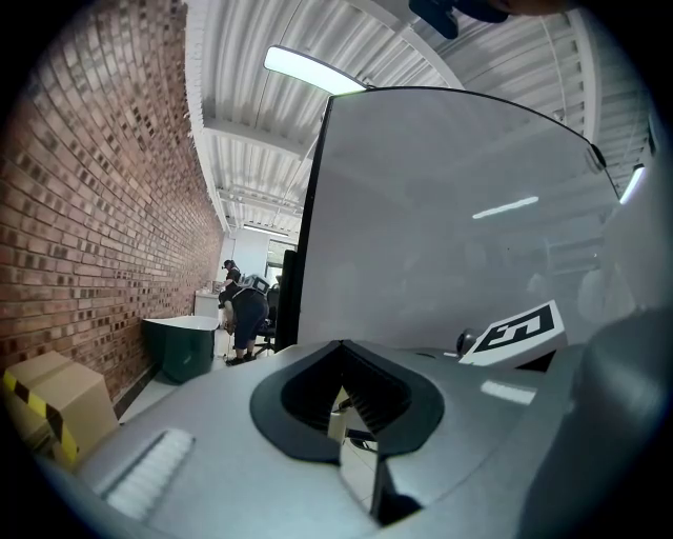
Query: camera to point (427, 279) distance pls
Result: The camera is 21.8 cm from point (427, 279).
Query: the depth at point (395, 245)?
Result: I'd say 24.2 cm.
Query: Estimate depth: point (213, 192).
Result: It's roughly 216.8 cm from the lens.
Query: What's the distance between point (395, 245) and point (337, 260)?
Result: My estimate is 10.0 cm.
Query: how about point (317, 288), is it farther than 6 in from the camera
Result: yep
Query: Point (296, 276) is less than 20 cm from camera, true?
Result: nope
